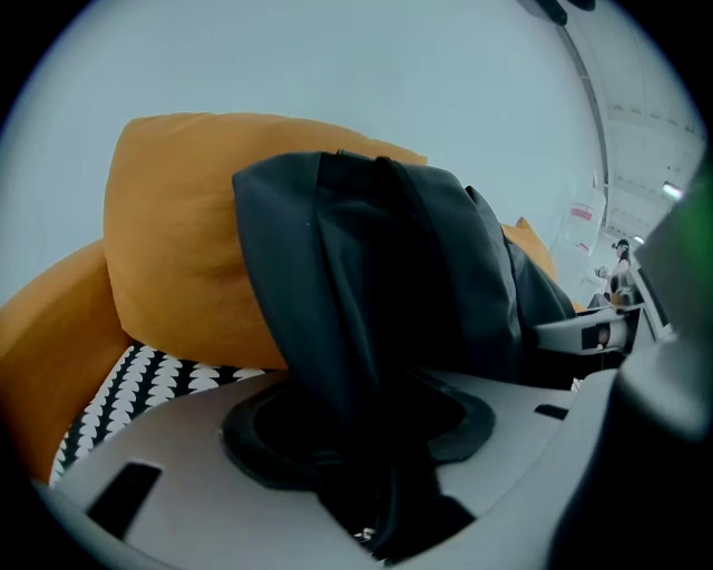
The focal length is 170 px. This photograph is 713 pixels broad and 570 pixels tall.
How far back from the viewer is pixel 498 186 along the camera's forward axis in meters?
0.590

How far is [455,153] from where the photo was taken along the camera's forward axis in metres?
0.558

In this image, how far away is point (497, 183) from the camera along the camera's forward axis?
582mm
